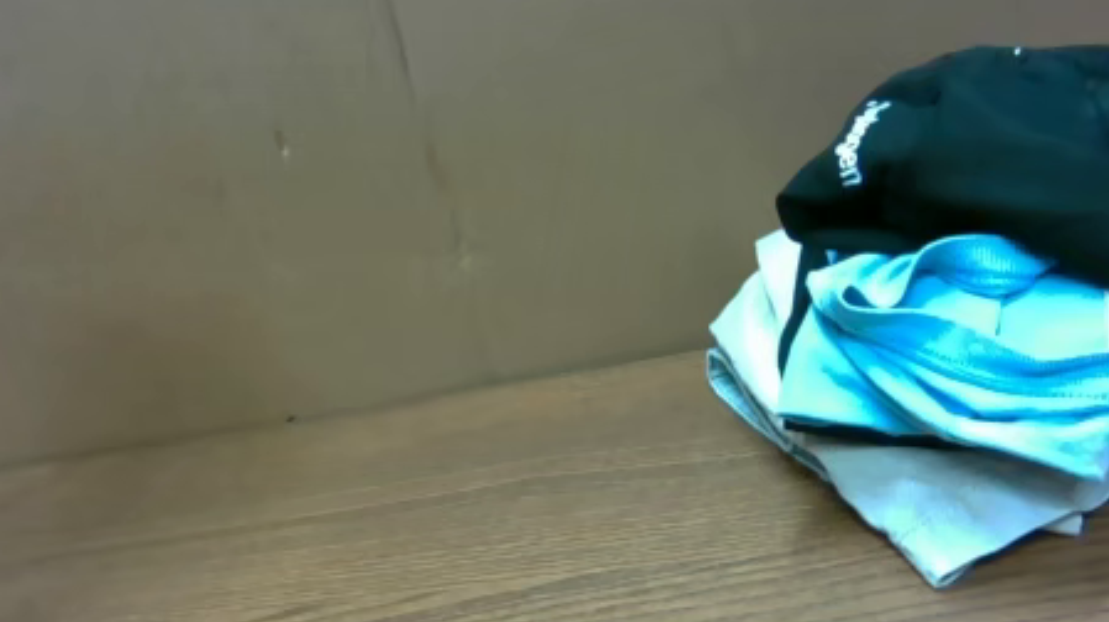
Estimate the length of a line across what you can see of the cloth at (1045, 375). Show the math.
Physical size ≈ 7.6 cm
Edges: (1030, 460), (1064, 278)
Apparent size = √((1064 - 1030)² + (460 - 278)²) = 185 px
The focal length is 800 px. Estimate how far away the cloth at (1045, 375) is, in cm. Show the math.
Distance from the camera = focal length · physical size / apparent size = 800 · 7.6 / 185 = 32.9 cm
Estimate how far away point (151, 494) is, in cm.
62.0
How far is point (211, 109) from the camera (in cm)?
55.0
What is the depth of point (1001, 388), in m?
0.320
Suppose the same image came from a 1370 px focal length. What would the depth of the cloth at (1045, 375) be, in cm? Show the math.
Distance from the camera = focal length · physical size / apparent size = 1370 · 7.6 / 185 = 56.3 cm
